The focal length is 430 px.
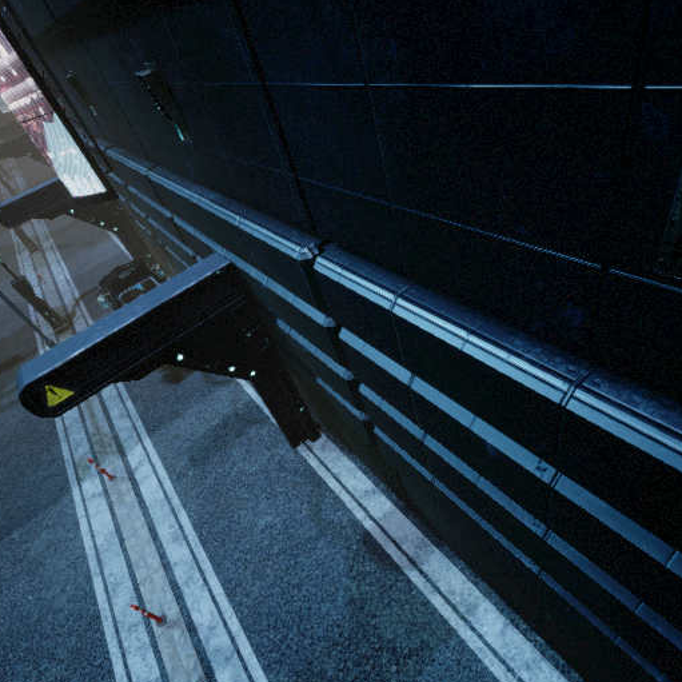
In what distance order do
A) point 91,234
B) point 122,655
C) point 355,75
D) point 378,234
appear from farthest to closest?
point 91,234
point 122,655
point 378,234
point 355,75

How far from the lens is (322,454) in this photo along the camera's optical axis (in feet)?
31.9

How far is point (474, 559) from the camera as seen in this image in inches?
261

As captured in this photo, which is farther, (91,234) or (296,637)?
(91,234)

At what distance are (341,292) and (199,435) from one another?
337 inches

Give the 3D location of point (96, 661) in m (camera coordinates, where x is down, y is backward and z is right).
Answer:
(5.95, -7.69, -4.53)

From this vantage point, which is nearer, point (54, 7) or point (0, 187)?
point (54, 7)

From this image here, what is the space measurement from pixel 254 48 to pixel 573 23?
260 cm

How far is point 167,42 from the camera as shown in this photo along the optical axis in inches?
178

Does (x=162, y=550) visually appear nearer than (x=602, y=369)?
No

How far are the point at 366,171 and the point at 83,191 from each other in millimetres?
13756

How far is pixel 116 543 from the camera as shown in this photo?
948 cm

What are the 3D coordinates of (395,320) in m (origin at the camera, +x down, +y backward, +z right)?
(-0.16, -3.52, 0.45)

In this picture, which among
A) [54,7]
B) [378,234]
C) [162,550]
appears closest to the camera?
[378,234]

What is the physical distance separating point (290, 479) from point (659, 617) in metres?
7.40

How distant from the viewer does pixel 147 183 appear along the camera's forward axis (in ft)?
29.6

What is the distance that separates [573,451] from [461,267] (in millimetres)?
1347

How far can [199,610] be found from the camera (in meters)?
7.88

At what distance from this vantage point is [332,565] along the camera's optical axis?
7.83 m

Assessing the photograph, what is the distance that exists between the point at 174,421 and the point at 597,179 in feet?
39.3

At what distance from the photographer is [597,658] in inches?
191

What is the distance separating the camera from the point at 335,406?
713 cm

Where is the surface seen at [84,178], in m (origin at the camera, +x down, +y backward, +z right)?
(-5.76, -15.50, -9.10)
